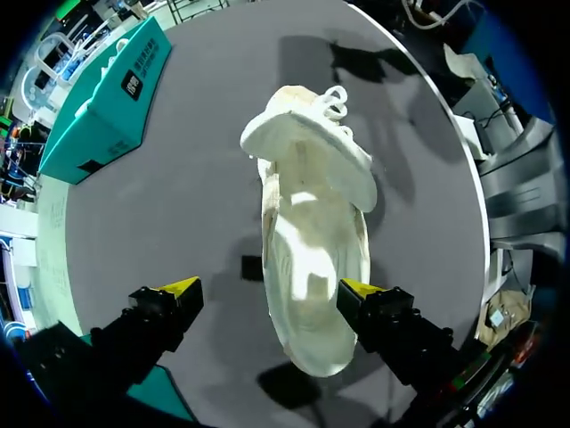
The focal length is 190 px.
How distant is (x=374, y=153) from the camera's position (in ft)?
0.738

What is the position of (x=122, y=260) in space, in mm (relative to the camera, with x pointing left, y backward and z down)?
(262, -227, 79)

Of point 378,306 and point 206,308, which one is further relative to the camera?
point 206,308

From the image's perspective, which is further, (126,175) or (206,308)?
(126,175)

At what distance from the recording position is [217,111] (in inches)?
9.87

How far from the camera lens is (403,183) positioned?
0.216 meters

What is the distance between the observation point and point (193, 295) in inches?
3.43

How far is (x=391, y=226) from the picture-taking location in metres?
0.210

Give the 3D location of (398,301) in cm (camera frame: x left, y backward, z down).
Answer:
(-5.2, -6.4, 3.9)

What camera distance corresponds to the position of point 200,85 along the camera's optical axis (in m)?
0.265

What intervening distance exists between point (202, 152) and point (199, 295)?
208 millimetres

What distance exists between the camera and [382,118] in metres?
0.233

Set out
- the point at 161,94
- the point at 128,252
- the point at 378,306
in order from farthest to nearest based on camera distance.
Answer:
1. the point at 161,94
2. the point at 128,252
3. the point at 378,306

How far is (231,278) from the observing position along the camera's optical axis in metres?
0.214

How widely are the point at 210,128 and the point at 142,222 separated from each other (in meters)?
0.175

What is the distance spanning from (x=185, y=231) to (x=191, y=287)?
16.2 cm

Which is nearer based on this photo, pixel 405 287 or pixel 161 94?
pixel 405 287

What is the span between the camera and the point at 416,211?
20.9 cm

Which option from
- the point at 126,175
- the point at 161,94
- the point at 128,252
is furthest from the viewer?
the point at 161,94

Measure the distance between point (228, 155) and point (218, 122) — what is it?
0.206 feet

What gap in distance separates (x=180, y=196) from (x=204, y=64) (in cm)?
28.8

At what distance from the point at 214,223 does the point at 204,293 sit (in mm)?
92

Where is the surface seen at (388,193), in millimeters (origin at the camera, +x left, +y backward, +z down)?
(-143, -216, -27)
